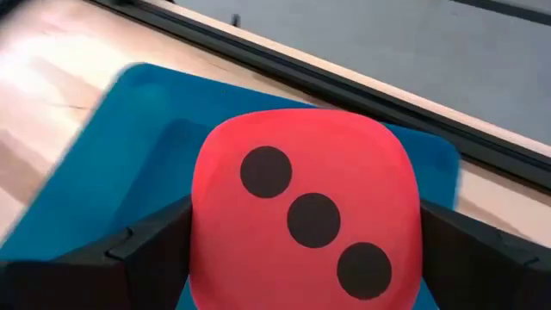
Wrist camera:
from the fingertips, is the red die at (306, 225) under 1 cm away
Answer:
No
